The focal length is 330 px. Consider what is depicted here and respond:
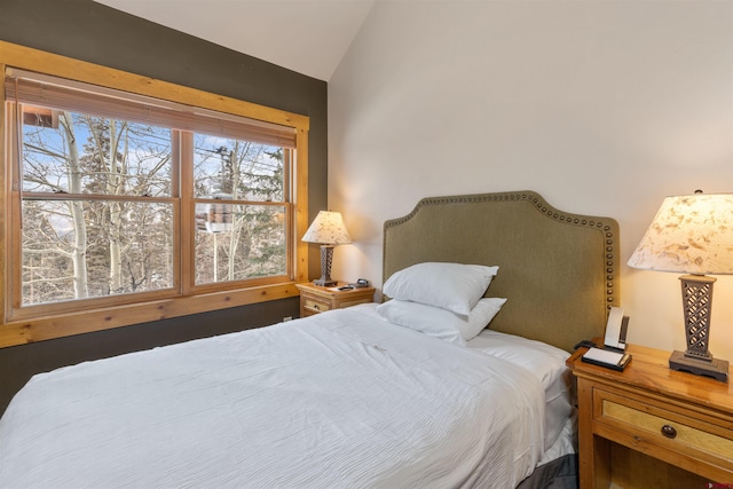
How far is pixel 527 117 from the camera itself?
1873 mm

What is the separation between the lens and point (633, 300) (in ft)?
5.08

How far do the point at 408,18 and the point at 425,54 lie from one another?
0.38 m

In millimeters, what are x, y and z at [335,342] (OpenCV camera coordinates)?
(-155, 486, 1642)

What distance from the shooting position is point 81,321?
6.95 feet

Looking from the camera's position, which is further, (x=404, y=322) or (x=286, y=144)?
(x=286, y=144)

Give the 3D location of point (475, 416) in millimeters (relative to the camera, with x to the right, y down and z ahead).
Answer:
(339, 532, 1031)

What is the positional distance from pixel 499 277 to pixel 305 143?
2167 millimetres

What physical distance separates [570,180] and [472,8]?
50.8 inches

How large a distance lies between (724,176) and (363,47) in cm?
262

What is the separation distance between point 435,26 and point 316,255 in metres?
2.16

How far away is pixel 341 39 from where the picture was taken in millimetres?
3004

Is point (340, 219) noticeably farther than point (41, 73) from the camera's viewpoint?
Yes

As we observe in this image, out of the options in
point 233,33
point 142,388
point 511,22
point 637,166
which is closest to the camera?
point 142,388

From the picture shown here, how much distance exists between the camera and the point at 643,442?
1.14 m

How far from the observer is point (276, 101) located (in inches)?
118

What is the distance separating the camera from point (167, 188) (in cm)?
252

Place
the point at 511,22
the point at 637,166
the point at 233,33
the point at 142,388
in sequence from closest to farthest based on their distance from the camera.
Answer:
the point at 142,388 < the point at 637,166 < the point at 511,22 < the point at 233,33

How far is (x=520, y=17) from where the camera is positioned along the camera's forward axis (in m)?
1.89

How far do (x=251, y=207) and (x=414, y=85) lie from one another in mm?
1683

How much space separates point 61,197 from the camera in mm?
2107

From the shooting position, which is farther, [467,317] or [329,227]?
[329,227]

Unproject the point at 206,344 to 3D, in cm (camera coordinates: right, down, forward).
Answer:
(-78, 49, 163)
